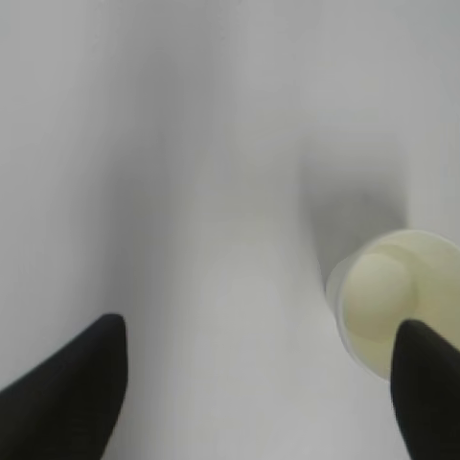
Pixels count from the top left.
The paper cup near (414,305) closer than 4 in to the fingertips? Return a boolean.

False

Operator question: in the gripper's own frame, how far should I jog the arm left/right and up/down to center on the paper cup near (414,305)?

Right by 4.0 in, down by 3.8 in

